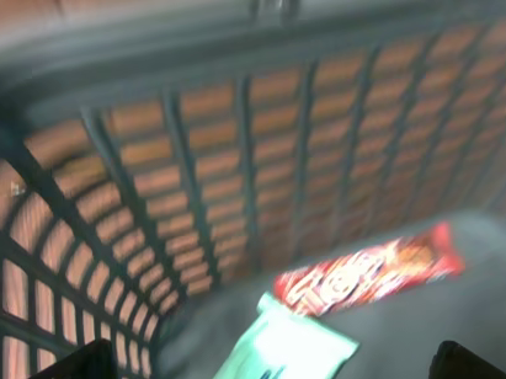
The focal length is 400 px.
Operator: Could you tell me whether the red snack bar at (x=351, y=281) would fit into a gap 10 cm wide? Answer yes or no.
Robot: yes
